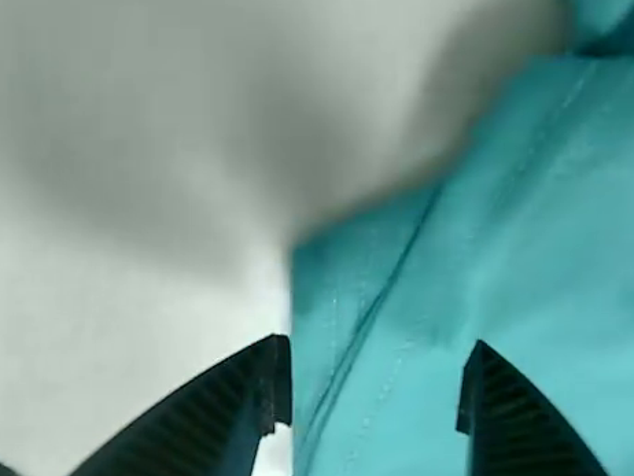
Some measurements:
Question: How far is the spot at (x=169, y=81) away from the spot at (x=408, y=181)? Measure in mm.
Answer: 48 millimetres

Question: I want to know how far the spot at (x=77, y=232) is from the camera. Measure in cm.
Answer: 12.6 centimetres

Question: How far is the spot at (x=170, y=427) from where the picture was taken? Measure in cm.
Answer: 10.0 centimetres

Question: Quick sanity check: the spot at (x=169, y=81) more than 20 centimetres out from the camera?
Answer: No

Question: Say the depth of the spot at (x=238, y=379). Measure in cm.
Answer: 11.4 centimetres

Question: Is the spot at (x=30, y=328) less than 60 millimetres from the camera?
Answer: No

